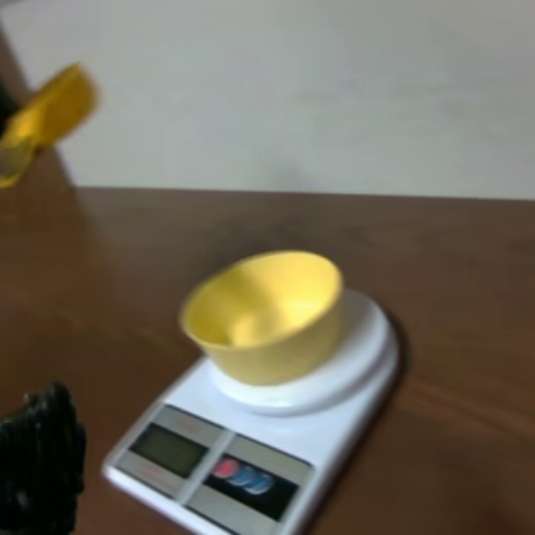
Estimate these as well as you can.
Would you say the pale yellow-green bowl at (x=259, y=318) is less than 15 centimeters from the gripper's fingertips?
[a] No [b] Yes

a

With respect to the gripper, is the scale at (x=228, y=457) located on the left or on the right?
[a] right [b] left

b

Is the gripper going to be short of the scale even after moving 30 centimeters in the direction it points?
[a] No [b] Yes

a

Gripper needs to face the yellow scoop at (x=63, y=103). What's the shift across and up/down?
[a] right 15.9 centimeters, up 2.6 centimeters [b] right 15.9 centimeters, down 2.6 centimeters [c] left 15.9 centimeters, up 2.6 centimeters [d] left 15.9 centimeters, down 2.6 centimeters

c

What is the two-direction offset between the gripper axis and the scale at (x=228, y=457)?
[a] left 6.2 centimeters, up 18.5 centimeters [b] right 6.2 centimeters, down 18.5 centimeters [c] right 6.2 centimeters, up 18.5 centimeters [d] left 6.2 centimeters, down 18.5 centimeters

d

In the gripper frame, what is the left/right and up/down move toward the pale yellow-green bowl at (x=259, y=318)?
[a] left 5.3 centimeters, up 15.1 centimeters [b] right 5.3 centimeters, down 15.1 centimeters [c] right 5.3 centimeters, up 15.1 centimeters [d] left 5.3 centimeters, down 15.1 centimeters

d

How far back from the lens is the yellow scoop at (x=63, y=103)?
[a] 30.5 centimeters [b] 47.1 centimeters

a

